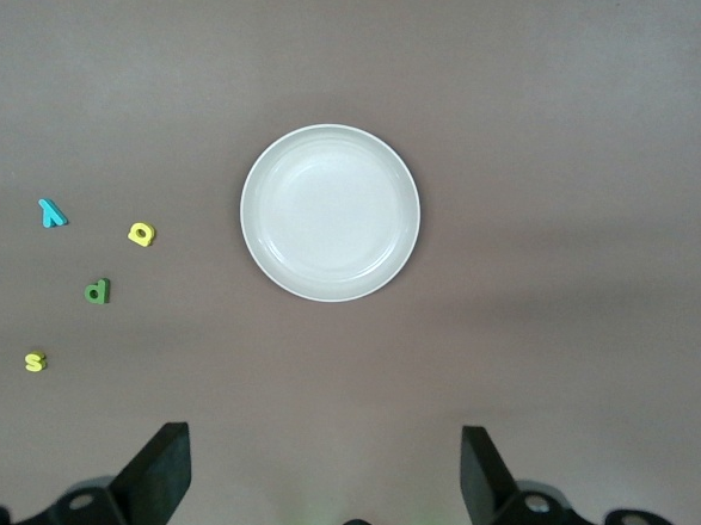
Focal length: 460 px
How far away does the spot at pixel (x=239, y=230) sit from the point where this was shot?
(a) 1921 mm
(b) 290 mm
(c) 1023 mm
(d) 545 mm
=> d
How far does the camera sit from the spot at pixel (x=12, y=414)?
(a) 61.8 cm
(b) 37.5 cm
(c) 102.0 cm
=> a
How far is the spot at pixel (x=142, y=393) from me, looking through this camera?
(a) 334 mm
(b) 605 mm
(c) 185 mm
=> b
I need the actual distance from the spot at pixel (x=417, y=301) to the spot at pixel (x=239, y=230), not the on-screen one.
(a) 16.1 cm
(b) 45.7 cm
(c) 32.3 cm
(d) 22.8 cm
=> d
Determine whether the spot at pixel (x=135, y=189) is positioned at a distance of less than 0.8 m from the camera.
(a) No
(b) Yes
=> b
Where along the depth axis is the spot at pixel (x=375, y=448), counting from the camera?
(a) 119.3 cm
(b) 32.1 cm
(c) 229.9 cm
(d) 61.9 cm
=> d
